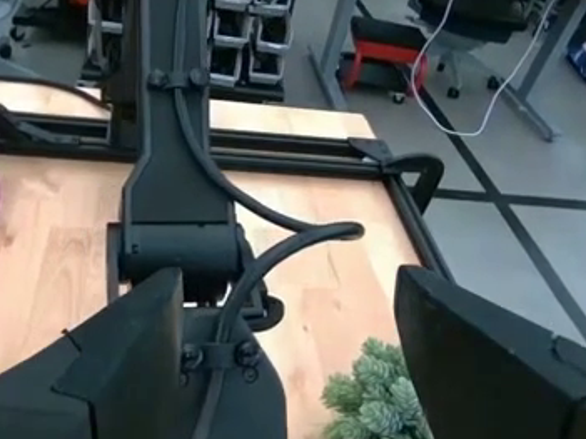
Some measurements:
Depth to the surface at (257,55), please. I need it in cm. That's 245.7cm.
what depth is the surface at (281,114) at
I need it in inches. Roughly 34.4in.
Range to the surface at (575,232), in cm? It's roughly 240.1cm from the lens.
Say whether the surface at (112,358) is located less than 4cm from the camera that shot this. No.
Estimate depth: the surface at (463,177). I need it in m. Maybe 2.527m.
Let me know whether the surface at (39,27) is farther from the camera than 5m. No.
